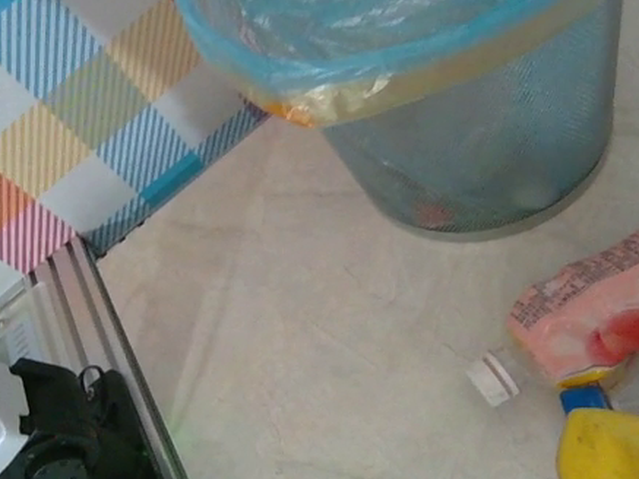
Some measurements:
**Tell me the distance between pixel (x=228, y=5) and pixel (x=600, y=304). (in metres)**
0.271 m

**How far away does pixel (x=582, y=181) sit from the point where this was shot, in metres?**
0.454 m

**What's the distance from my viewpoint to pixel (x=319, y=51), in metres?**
0.286 m

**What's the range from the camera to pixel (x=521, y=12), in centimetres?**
28.3 cm

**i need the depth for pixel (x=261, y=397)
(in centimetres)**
47.7 cm

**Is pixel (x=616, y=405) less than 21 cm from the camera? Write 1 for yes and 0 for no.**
0

